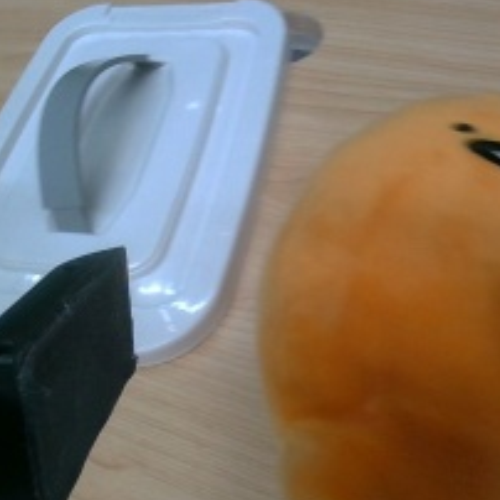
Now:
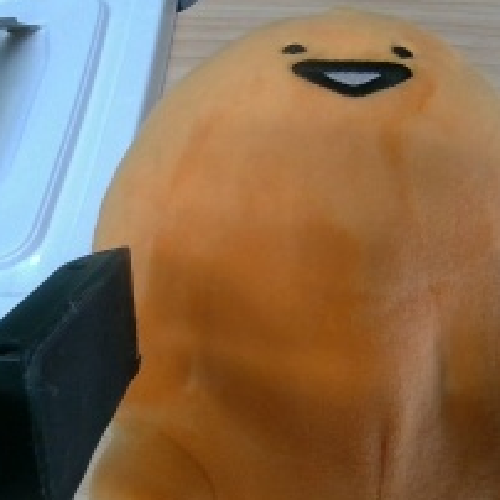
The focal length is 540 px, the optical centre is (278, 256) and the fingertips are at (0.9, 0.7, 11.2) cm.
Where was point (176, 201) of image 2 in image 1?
[371, 249]
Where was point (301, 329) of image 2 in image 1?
[486, 367]
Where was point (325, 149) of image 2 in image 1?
out of view
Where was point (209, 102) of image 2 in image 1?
[392, 166]
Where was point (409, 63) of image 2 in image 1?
out of view
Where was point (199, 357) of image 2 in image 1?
[383, 384]
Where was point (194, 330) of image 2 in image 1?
[382, 360]
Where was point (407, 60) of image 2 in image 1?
out of view
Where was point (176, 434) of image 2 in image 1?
[360, 447]
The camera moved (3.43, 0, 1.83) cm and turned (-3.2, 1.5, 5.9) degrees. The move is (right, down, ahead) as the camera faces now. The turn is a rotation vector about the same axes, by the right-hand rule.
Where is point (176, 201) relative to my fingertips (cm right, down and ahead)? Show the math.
In image 1: (371, 249)
Lens distortion: small
With the camera's turn undone = (371, 249) rotated by (3.2, -1.5, -5.9) degrees = (354, 210)
Parallax in x = 354 - 176 = 178 px
Pixels from centre = 354 - 278 = 76 px
Depth = (focal length * move right - pixels from centre * move ahead) / parallax = (540 * 3.43 - 76 * 1.83) / 178 = (1852.2 - 139.08) / 178 = 1713.12 / 178 = 9.6 cm
Right of the camera = (x - centre x) * depth / focal length = (176 - 278) * 9.6 / 540 = -1.8 cm
Down from the camera = (y - centre y) * depth / focal length = (201 - 256) * 9.6 / 540 = -1.0 cm
Offset = (right, down, depth) - fingertips = (-1.8, -1.0, 9.6) - (0.9, 0.7, 11.2) = (-2.7, -1.7, -1.6) cm
Would the fingertips close on that exact spot? no
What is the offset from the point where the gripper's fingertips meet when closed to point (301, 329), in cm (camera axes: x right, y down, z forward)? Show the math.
In image 1: (486, 367)
Lens distortion: small
With the camera's turn undone = (486, 367) rotated by (3.2, -1.5, -5.9) degrees = (477, 314)
Parallax in x = 477 - 301 = 176 px
Pixels from centre = 477 - 278 = 199 px
Depth = (focal length * move right - pixels from centre * move ahead) / parallax = (540 * 3.43 - 199 * 1.83) / 176 = (1852.2 - 364.17) / 176 = 1488.03 / 176 = 8.5 cm
Right of the camera = (x - centre x) * depth / focal length = (301 - 278) * 8.5 / 540 = 0.4 cm
Down from the camera = (y - centre y) * depth / focal length = (329 - 256) * 8.5 / 540 = 1.1 cm
Offset = (right, down, depth) - fingertips = (0.4, 1.1, 8.5) - (0.9, 0.7, 11.2) = (-0.5, 0.4, -2.7) cm
Would the fingertips close on that exact spot? maybe
